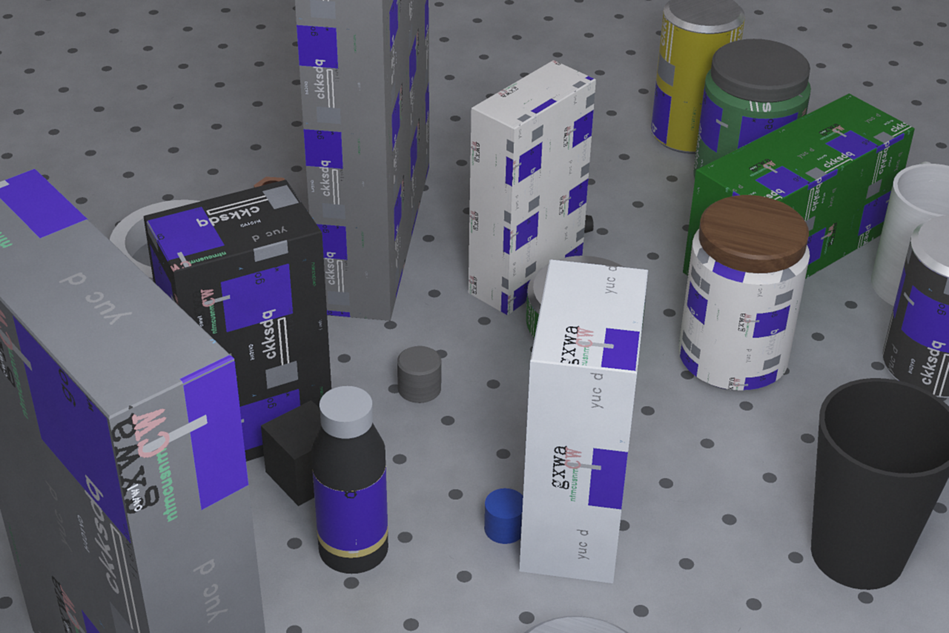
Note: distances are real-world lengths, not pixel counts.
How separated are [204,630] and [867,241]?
2.248 feet

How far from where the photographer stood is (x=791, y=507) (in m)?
0.976

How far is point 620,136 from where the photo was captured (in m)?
1.308

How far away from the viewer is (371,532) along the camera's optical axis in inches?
35.86

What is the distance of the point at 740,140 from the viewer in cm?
118.5

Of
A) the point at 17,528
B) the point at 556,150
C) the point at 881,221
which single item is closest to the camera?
the point at 17,528

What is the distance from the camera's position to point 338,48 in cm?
97.1

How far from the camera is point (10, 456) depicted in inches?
29.67

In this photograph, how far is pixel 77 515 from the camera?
69.6 cm

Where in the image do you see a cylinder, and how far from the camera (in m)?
[419,374], 1.028 m

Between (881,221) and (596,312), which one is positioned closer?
(596,312)

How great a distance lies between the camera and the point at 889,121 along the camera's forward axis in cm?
115.4

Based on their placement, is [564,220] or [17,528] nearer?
[17,528]

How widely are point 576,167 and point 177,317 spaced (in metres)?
0.511

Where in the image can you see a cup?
(869, 500)

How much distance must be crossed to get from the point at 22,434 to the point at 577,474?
0.315m

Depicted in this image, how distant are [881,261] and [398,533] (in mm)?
432

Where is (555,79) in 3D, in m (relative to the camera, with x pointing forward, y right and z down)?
(1.064, 0.057, -0.166)

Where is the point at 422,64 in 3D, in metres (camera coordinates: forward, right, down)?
(1.168, -0.040, -0.194)
